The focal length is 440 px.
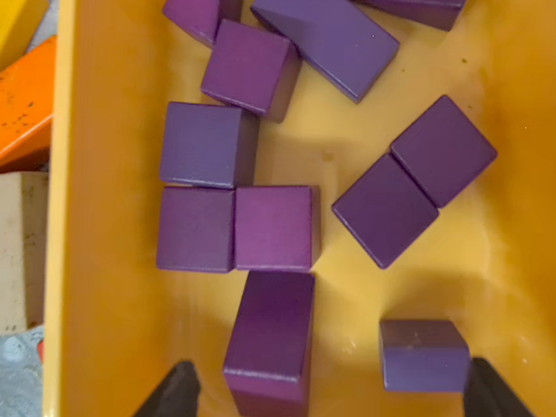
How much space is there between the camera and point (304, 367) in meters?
0.17

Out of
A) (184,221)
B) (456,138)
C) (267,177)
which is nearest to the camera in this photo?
(456,138)

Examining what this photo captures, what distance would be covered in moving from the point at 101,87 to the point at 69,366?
0.275ft

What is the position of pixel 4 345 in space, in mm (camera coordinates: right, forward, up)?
(-124, 228, -56)

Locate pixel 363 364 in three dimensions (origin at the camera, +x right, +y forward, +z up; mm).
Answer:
(37, 194, -60)

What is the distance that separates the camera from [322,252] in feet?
0.64

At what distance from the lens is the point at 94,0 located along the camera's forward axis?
0.15 metres

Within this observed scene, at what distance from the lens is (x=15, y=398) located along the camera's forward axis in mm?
227

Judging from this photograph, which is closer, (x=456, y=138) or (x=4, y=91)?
(x=456, y=138)

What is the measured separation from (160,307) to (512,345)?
14.1cm

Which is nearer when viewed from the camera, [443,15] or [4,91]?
[443,15]

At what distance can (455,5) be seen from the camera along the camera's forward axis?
6.13 inches

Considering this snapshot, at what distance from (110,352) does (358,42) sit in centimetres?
14.1

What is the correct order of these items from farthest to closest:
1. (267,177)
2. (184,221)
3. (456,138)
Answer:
(267,177) > (184,221) > (456,138)

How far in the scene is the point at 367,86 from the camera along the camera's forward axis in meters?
0.17

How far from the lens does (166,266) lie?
0.579ft

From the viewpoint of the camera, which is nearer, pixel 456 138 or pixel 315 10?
pixel 456 138

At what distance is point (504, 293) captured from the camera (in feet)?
0.58

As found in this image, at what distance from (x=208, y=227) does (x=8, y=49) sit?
0.429 ft

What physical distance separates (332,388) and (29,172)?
153 mm

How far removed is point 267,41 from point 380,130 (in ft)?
0.20

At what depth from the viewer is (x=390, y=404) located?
191 millimetres

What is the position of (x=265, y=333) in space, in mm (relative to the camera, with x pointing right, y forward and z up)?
(-3, 178, -43)
